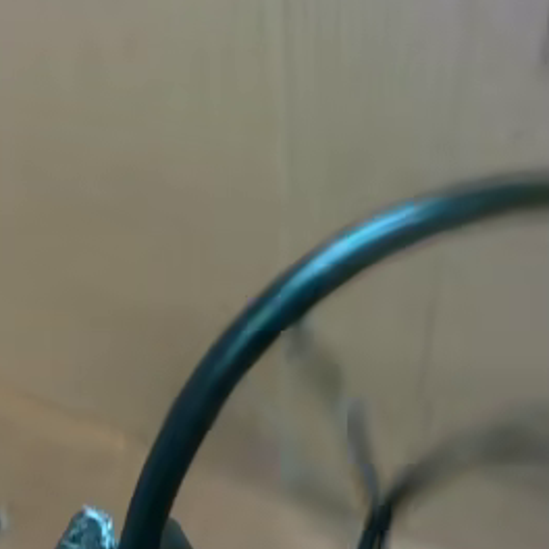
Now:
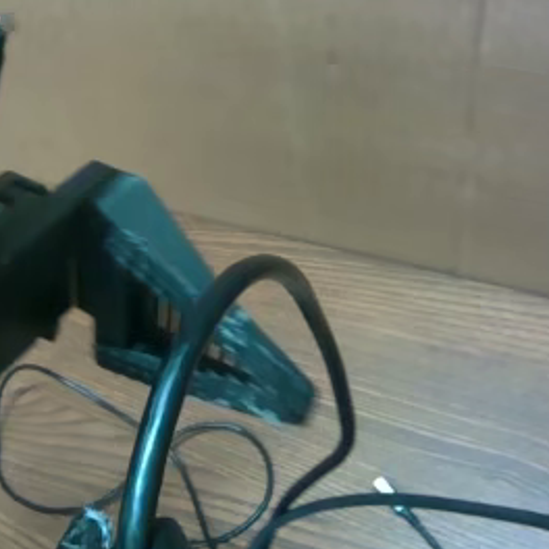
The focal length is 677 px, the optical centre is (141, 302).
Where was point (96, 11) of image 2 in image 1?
[139, 280]
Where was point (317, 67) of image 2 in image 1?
[304, 352]
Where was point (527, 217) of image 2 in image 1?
[456, 491]
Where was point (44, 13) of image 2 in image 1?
[96, 273]
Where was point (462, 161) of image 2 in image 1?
[408, 439]
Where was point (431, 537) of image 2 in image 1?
out of view
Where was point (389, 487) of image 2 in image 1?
out of view
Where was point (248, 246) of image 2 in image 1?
[226, 484]
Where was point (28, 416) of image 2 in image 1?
out of view
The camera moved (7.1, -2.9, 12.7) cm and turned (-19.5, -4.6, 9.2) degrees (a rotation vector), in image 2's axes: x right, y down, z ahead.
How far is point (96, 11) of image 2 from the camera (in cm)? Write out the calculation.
In image 1: (139, 280)
Lens distortion: small
Corrected for the turn = (139, 280) rotated by (19.5, 4.6, -9.2) degrees = (172, 34)
Disparity in x = 172 − 96 = 76 px
Pixels from centre = 172 − 141 = 31 px
Depth = (focal length × move right − pixels from centre × move ahead) / disparity = (677 × 7.1 − 31 × 12.7) / 76 = (4806.7 − 393.7) / 76 = 4413 / 76 = 58.1 cm
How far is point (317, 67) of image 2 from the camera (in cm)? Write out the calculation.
In image 1: (304, 352)
Lens distortion: small
Corrected for the turn = (304, 352) rotated by (19.5, 4.6, -9.2) degrees = (358, 83)
Disparity in x = 358 − 317 = 41 px
Pixels from centre = 358 − 141 = 217 px
Depth = (focal length × move right − pixels from centre × move ahead) / disparity = (677 × 7.1 − 217 × 12.7) / 41 = (4806.7 − 2755.9) / 41 = 2050.8 / 41 = 50.0 cm
